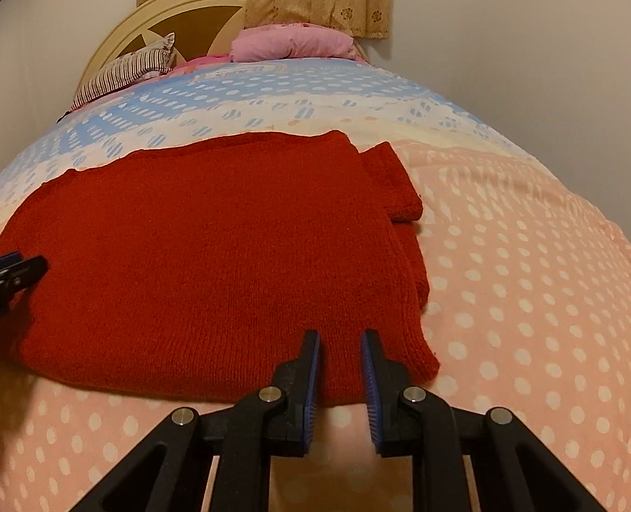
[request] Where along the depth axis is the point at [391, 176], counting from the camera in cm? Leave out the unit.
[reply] 18.1
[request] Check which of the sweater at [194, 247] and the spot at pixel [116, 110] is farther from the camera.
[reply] spot at pixel [116, 110]
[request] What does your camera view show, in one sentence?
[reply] It shows a red knitted garment lying on a bed with a patterned cover, with black gripper jaws in front of it and pillows at the far end.
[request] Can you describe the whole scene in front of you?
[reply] I'm looking across a bed covered in a patterned cloth, with white dots on peach nearby and blue and white further back. A red knitted garment lies on it just beyond my black gripper jaws, and part of another dark gripper shows at the left edge. At the far end are a striped pillow, a pink pillow, a curved headboard and a patterned golden curtain against pale walls.
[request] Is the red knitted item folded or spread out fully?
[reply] It's folded.
